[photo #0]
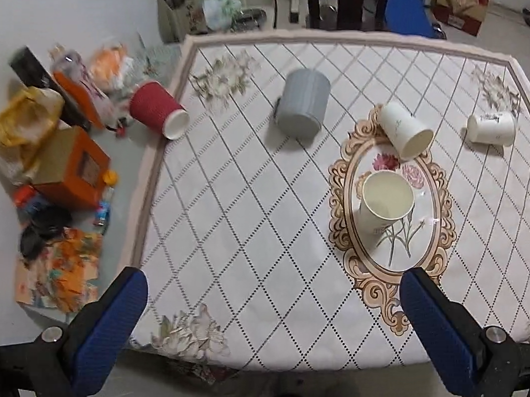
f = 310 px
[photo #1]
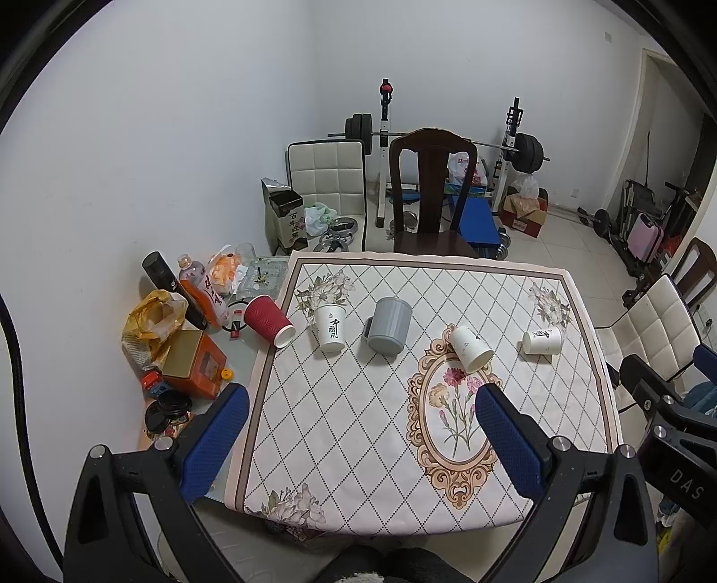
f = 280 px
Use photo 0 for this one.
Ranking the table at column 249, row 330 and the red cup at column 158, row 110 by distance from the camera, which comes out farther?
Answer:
In terms of distance to the camera, between the table at column 249, row 330 and the red cup at column 158, row 110 the larger belongs to the red cup.
